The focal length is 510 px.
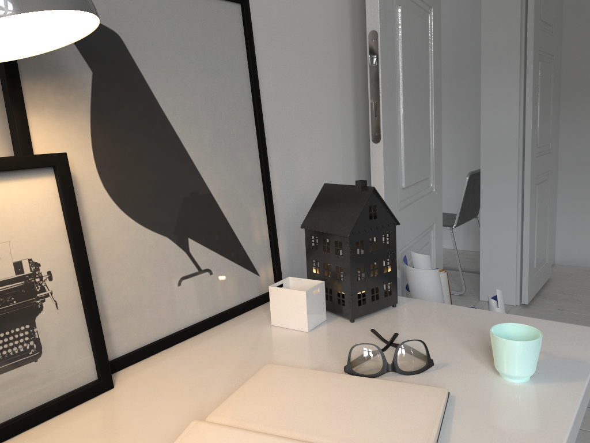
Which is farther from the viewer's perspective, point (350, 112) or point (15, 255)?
point (350, 112)

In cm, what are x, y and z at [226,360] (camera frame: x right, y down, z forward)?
(-11, 22, 79)

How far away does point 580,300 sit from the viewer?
3119 millimetres

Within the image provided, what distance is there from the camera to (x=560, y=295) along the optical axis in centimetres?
323

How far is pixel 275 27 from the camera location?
3.82ft

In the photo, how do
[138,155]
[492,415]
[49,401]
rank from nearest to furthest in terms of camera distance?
[492,415] → [49,401] → [138,155]

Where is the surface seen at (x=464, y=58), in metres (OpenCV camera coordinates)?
(1.40, -1.33, 4.22)

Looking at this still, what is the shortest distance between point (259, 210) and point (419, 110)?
76cm

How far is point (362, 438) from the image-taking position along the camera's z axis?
0.55 meters

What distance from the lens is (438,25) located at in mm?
1751

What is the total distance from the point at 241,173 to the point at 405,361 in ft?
1.59

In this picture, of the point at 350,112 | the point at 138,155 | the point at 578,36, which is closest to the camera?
the point at 138,155

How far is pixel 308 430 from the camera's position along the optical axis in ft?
1.85

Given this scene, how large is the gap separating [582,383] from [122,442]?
579mm

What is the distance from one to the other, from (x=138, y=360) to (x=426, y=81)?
125 centimetres

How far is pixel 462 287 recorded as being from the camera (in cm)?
350

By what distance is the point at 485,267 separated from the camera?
3.17m

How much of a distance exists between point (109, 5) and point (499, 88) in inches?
104

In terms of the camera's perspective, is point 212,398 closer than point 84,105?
Yes

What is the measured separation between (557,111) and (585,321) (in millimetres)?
1651

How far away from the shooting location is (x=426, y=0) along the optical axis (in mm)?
1594

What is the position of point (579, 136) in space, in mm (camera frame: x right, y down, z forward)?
(2075, -603, 3728)
